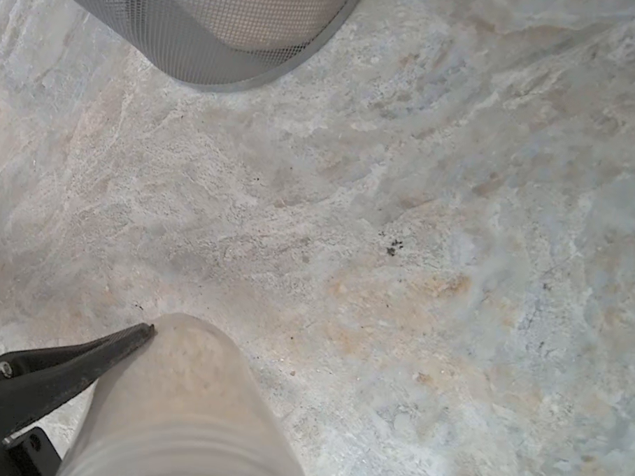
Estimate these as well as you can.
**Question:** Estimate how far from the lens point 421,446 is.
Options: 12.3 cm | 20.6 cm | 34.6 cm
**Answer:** 34.6 cm

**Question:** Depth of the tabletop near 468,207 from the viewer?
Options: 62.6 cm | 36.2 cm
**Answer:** 36.2 cm

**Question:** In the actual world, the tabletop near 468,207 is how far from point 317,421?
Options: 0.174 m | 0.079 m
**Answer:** 0.174 m

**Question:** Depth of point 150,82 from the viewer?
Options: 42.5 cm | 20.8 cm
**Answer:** 42.5 cm

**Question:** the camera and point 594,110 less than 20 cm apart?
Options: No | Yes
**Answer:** No

